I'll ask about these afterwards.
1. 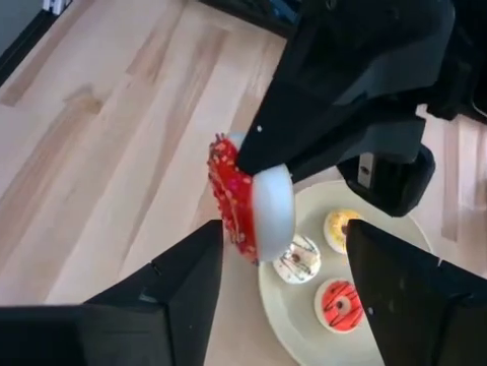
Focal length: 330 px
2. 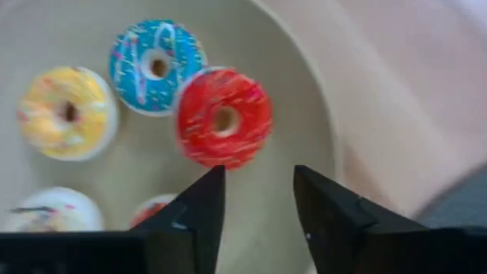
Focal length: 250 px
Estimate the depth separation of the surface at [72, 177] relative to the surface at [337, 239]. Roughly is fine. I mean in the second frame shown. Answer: approx. 7 centimeters
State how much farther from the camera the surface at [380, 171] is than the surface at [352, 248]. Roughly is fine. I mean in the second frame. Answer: approx. 8 centimeters
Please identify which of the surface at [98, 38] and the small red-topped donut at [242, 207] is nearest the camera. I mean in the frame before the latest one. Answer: the small red-topped donut at [242, 207]
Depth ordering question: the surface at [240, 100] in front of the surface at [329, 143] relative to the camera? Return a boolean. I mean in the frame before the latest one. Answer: false
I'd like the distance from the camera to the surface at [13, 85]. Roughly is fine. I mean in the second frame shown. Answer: approx. 14 centimeters
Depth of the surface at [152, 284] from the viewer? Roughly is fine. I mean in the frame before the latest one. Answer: approx. 7 centimeters
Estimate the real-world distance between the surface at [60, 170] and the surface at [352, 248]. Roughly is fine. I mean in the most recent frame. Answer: approx. 15 centimeters
